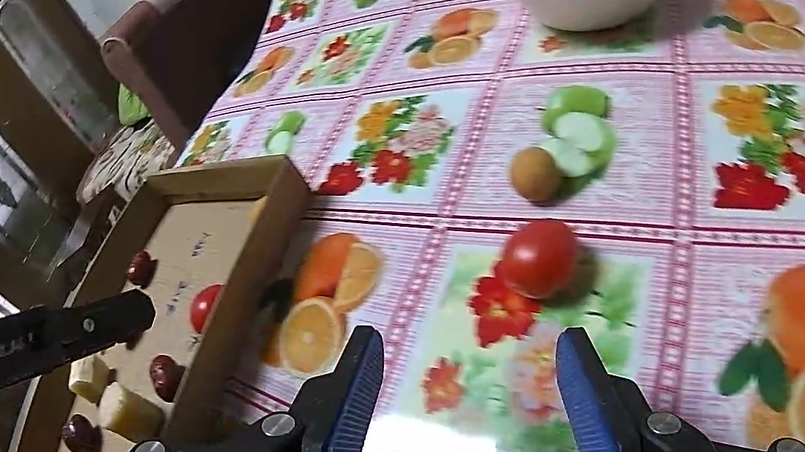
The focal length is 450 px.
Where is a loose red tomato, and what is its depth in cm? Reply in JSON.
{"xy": [539, 258], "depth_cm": 17.8}
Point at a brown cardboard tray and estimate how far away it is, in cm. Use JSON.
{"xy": [278, 197], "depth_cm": 26.0}
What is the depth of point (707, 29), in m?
0.262
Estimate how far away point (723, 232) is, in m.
0.180
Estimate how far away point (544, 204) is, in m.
0.225
